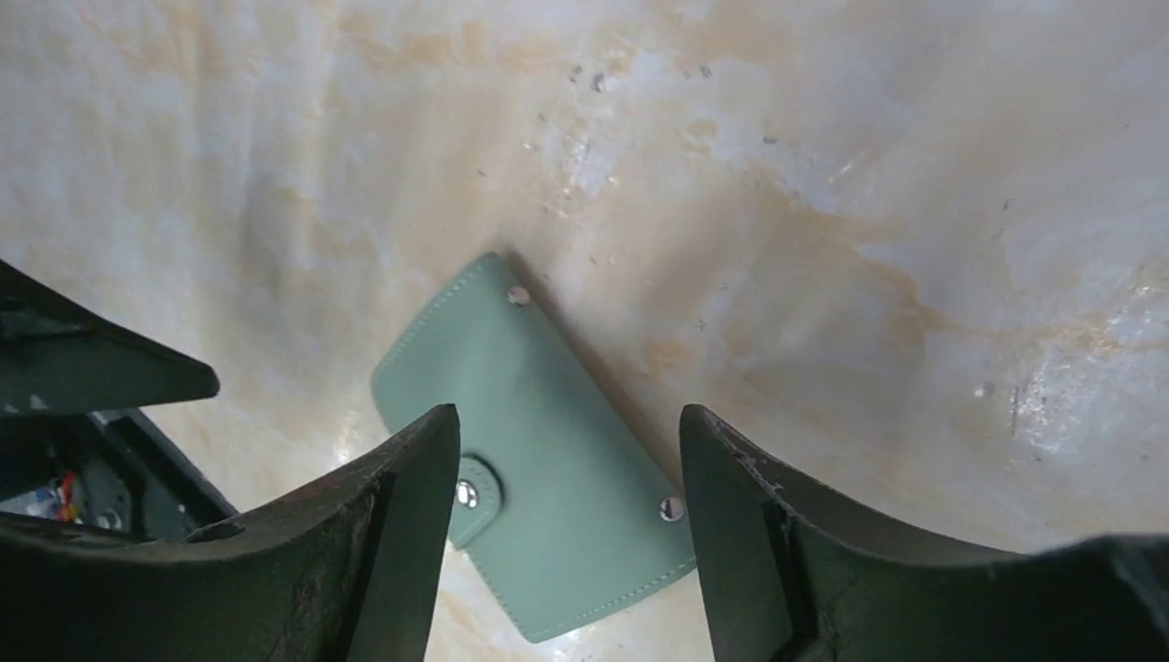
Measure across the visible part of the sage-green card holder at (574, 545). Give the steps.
Actual size ~ 10.6 cm
Opposite edges: (417, 319), (629, 606)
Size in pixels = sqrt((629 - 417)**2 + (606 - 319)**2) = 357 px
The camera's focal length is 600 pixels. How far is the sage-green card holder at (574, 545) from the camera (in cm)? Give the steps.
Depth = focal length * actual size / size in pixels = 600 * 10.6 / 357 = 17.8 cm
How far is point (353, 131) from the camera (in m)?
0.198
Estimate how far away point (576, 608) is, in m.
0.177
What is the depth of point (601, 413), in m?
0.167
